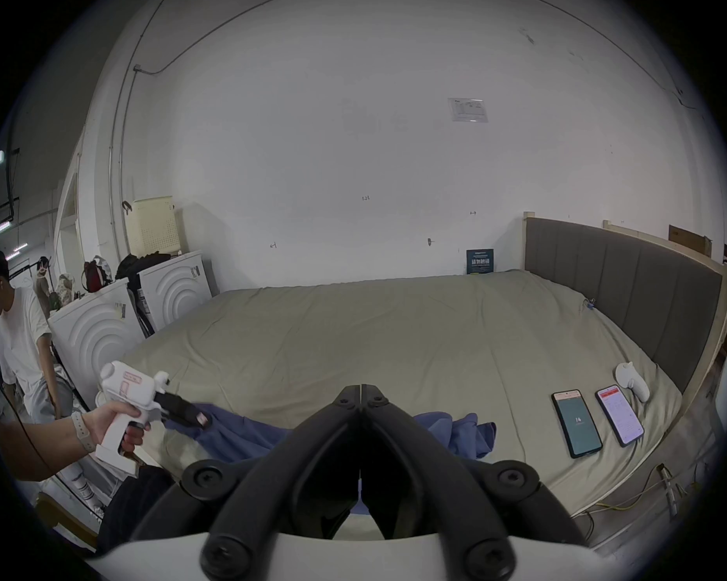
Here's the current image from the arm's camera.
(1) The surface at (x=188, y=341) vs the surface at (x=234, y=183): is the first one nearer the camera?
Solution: yes
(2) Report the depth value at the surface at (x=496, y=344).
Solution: 0.524 m
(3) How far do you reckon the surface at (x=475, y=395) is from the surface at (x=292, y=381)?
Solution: 0.425 m
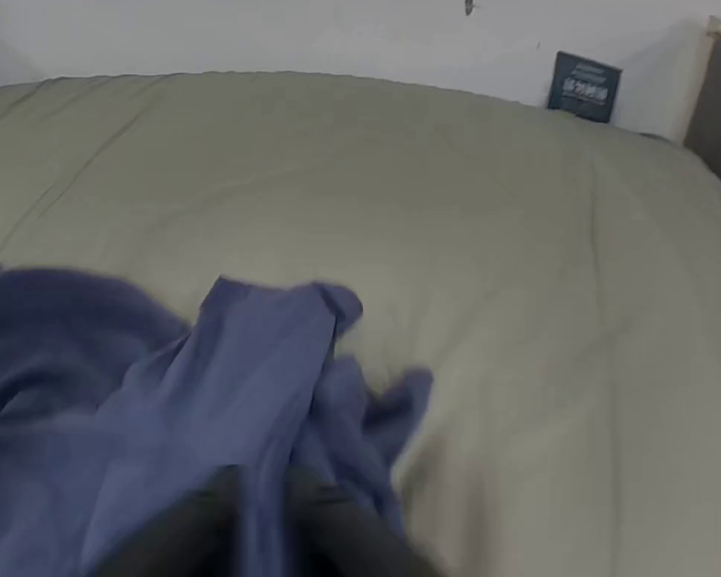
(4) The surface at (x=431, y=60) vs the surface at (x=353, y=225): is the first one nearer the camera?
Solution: no
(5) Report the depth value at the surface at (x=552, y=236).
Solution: 0.452 m
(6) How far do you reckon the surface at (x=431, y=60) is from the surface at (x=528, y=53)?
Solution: 0.232 m
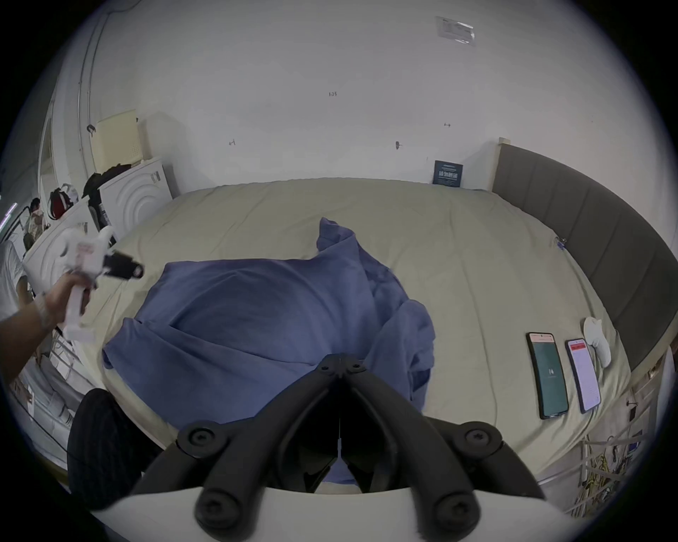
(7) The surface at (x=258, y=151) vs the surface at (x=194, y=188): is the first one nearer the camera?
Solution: yes
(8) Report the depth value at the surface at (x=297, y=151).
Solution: 0.990 m
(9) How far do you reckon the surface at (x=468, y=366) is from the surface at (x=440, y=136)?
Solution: 1.118 m
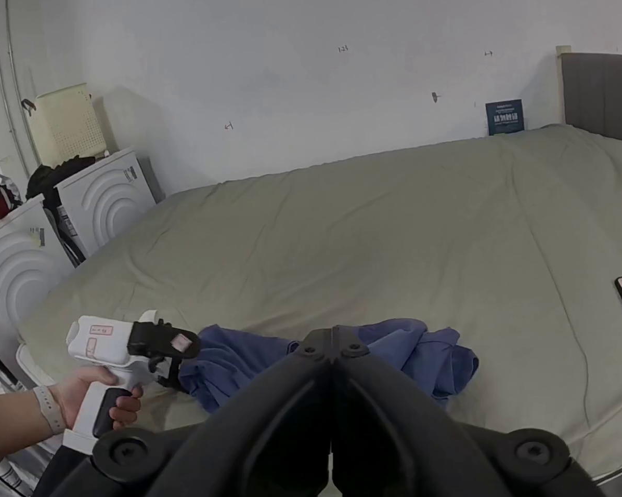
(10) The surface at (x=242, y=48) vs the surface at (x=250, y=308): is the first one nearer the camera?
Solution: no
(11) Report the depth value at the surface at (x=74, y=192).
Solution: 1.072 m
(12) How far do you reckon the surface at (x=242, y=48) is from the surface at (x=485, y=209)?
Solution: 1.222 m
